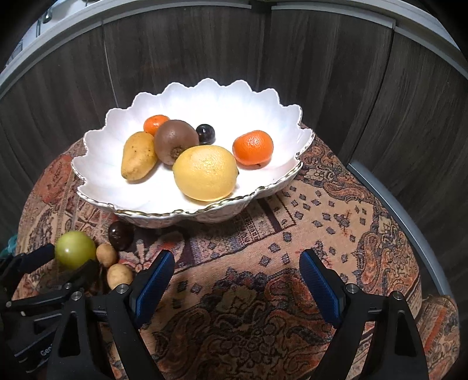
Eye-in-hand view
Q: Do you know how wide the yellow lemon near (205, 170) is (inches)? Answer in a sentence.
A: The width across the yellow lemon near (205, 170) works out to 2.4 inches.
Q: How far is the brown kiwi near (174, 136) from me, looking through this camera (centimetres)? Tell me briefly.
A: The depth of the brown kiwi near (174, 136) is 18.1 centimetres.
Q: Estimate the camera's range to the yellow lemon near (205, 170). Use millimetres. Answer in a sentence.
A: Looking through the camera, the yellow lemon near (205, 170) is about 146 millimetres away.
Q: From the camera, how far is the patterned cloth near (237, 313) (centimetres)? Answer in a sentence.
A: The patterned cloth near (237, 313) is at a depth of 12.3 centimetres.
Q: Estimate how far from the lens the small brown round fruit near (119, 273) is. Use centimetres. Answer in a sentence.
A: The estimated depth of the small brown round fruit near (119, 273) from the camera is 11.9 centimetres.
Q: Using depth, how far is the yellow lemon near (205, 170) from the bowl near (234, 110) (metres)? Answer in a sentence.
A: The direct distance between the yellow lemon near (205, 170) and the bowl near (234, 110) works out to 0.176 metres.
